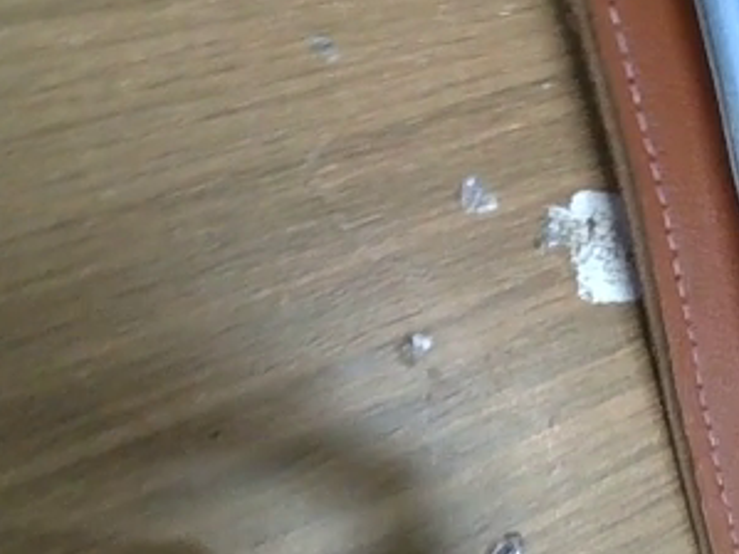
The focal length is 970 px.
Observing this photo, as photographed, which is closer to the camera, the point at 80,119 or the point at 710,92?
the point at 80,119

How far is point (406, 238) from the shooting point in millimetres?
104

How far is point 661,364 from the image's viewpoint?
11.7cm

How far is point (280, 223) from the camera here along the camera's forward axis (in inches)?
3.86

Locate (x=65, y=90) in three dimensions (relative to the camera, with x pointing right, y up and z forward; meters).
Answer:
(-0.027, 0.017, 0.089)

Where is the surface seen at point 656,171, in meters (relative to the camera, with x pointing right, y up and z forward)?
(0.033, 0.012, 0.110)

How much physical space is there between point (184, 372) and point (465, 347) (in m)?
0.031

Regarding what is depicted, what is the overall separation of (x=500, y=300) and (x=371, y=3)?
0.115 feet

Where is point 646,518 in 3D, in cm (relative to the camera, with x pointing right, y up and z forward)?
(3.5, -3.1, 12.1)

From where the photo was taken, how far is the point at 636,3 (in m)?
0.106

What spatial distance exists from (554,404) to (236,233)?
43 mm

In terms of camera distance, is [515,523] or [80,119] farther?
[515,523]

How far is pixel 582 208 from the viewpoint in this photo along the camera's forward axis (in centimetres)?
11.3

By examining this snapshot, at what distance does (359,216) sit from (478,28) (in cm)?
2.5

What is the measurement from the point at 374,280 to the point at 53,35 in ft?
0.127

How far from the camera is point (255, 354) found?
0.322 feet

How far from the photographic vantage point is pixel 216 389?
97mm

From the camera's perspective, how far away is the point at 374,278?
10.3 cm

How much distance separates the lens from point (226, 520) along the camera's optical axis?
9.8 centimetres

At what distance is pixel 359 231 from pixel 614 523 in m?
0.050
